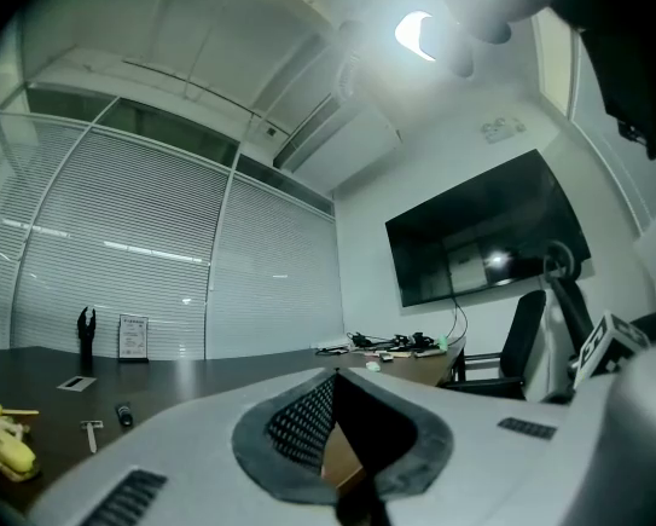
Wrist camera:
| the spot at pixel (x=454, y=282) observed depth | 1.017 m |
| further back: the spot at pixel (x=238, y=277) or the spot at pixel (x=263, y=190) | the spot at pixel (x=263, y=190) |
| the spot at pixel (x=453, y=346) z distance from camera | 0.820 m |
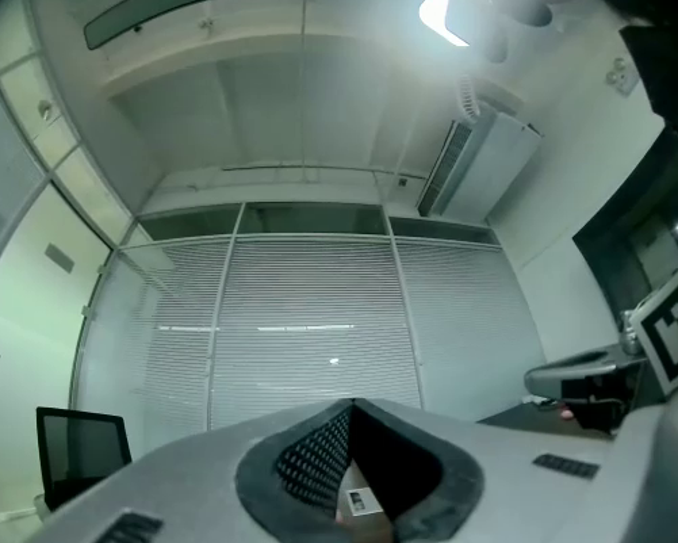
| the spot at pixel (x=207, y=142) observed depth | 1.861 m |
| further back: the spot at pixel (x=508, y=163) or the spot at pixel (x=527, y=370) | the spot at pixel (x=508, y=163) |
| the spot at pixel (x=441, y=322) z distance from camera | 1.331 m |
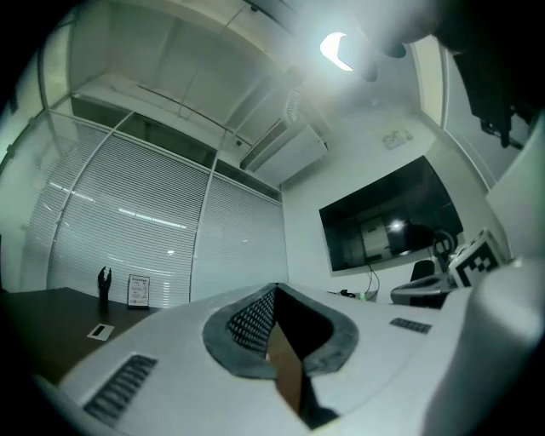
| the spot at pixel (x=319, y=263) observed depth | 1.515 m |
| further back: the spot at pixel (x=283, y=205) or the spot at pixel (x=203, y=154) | the spot at pixel (x=283, y=205) |
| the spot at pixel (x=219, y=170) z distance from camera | 1.579 m |
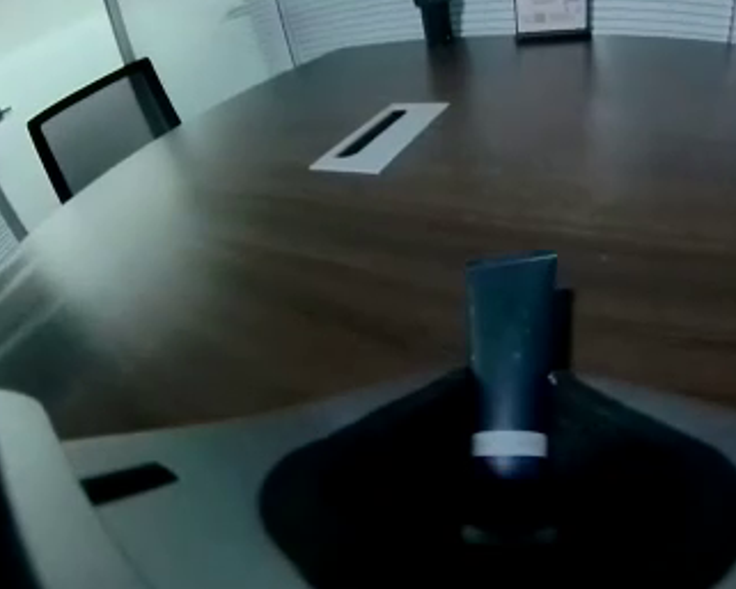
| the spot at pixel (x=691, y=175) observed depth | 0.184 m |
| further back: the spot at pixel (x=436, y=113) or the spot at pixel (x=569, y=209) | the spot at pixel (x=436, y=113) |
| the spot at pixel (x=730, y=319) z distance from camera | 0.115 m |
